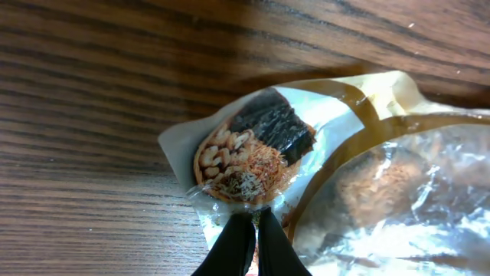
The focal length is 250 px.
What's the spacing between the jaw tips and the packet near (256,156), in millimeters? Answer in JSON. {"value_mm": 35}
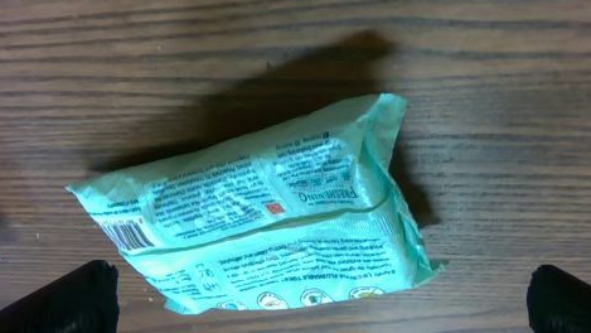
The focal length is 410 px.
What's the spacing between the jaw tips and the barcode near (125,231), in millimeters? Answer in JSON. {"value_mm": 85}
